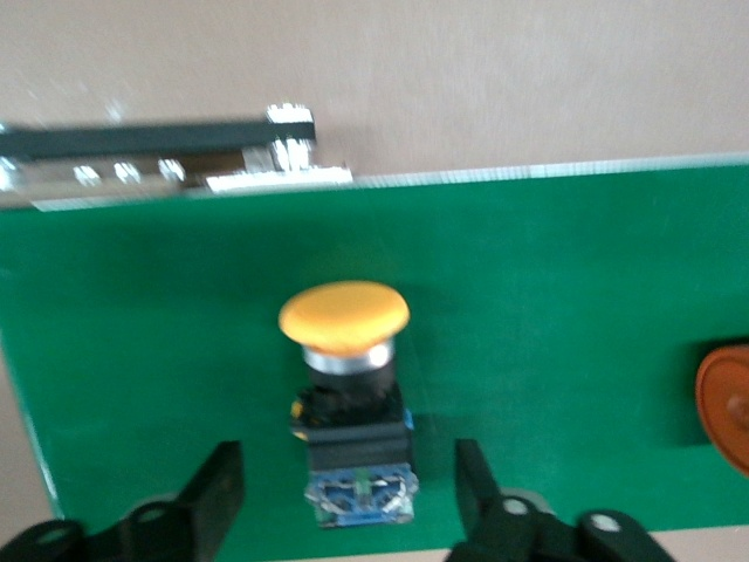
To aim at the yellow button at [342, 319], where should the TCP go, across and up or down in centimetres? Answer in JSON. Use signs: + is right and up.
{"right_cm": -0.1, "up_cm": 5.4}
